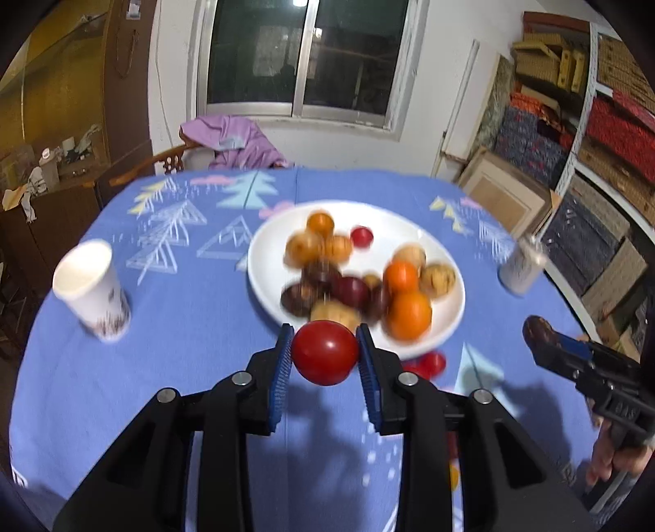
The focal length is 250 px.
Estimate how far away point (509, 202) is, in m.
1.022
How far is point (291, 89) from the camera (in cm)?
110.6
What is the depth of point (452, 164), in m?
1.370
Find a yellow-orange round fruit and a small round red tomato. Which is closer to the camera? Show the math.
Yellow-orange round fruit: at (410, 311), depth ≈ 21.3 cm
Small round red tomato: at (324, 348), depth ≈ 10.0 cm
Comparison: 10.0 < 21.3
Closer to the camera: small round red tomato
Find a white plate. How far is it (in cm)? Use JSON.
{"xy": [269, 274], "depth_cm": 27.2}
